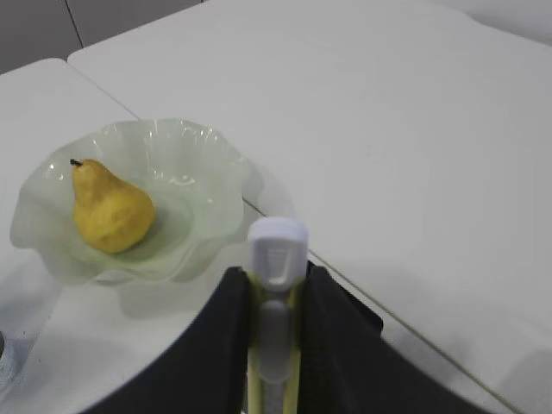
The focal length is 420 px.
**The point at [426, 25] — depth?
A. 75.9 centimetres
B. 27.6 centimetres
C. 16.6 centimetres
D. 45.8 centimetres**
A. 75.9 centimetres

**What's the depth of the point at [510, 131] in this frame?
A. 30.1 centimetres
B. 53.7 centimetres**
B. 53.7 centimetres

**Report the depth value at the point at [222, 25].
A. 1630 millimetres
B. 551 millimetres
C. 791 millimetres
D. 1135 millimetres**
C. 791 millimetres

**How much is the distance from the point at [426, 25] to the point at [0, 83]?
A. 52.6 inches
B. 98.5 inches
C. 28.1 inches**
C. 28.1 inches

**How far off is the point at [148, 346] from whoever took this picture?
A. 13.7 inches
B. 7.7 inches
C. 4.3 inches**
A. 13.7 inches

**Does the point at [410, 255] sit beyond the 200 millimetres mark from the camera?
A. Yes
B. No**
A. Yes

